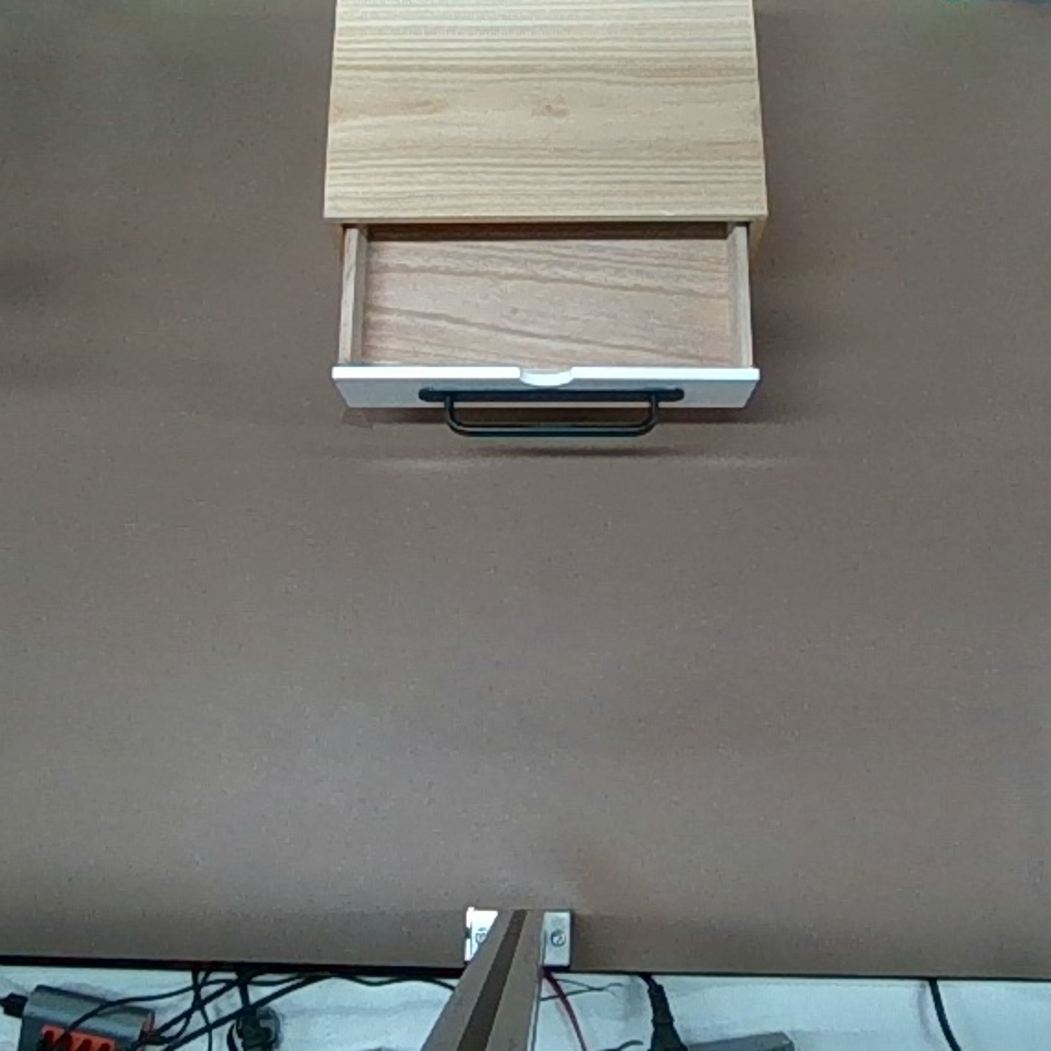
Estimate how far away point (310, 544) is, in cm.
107.3
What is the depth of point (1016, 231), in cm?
116.4
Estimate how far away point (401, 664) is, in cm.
103.8
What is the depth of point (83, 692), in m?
1.03
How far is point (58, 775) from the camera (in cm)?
100.9
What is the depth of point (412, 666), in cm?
103.6
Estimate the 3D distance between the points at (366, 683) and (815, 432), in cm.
46.2
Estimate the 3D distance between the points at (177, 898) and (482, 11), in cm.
76.7
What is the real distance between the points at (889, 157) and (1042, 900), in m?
0.68
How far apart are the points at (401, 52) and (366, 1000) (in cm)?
76.5
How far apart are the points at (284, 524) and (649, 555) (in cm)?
32.8
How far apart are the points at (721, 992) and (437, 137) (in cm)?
72.0
